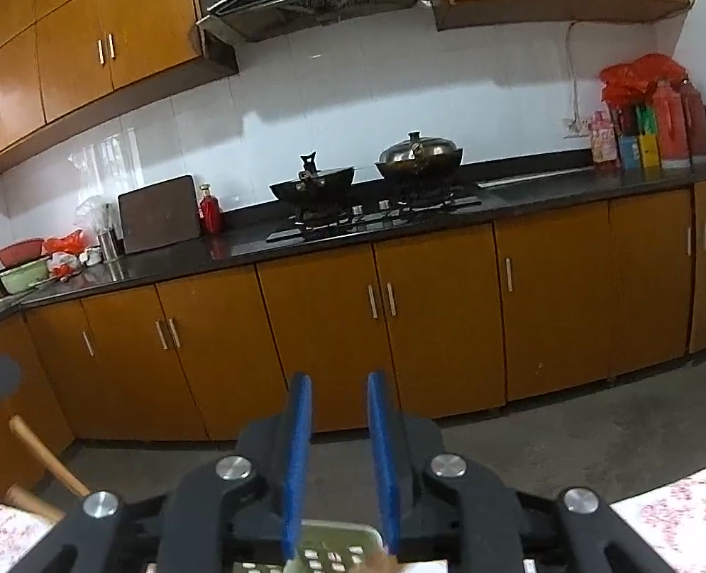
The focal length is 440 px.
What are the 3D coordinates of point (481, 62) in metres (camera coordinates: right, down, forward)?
(0.556, -0.951, 1.632)

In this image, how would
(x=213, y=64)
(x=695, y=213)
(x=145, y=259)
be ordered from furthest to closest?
(x=145, y=259)
(x=213, y=64)
(x=695, y=213)

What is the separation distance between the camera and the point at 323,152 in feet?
5.878

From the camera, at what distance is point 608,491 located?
3.299ft

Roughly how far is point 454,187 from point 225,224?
100.5 centimetres

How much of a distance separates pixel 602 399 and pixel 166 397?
1.663m

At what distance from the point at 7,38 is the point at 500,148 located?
2383 mm

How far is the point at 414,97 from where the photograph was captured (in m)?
1.700

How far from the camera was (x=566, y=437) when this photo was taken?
1.285m

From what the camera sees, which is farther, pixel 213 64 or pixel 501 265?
pixel 213 64

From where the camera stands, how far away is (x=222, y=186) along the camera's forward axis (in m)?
1.861

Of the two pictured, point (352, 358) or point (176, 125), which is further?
point (176, 125)

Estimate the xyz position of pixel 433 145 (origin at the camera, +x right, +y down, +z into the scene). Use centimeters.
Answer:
(27.8, -48.2, 141.9)

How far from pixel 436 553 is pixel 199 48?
65.82 inches

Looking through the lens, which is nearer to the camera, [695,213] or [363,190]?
[695,213]

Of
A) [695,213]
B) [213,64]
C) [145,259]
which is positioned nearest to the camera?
[695,213]

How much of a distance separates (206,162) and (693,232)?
202.9 cm

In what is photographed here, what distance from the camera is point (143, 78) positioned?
138.3cm

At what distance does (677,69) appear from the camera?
132.1 cm

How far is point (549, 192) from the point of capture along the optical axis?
4.408 feet

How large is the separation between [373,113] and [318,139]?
0.846ft

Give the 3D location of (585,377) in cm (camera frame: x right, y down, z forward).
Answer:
(85.4, 33.7, 141.8)

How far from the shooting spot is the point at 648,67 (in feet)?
4.536
